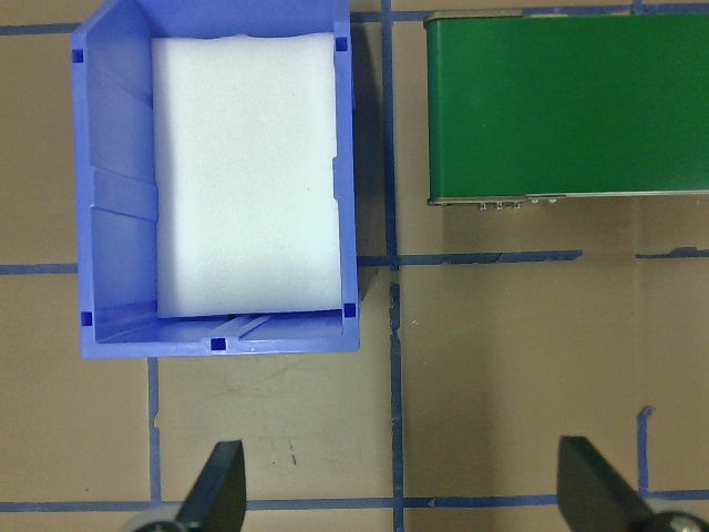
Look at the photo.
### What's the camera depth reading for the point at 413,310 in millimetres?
504 millimetres or so.

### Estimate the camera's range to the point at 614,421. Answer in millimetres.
Roughly 502 millimetres.

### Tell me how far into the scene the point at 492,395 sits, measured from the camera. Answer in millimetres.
The depth is 504 millimetres.

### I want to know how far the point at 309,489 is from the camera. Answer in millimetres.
510 millimetres.

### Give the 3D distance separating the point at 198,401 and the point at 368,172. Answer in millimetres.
They're about 283 millimetres apart.

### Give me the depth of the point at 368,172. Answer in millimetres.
I'd estimate 503 millimetres.

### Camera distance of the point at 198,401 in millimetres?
It's 511 millimetres away.

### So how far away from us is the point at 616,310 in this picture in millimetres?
Maybe 500 millimetres.

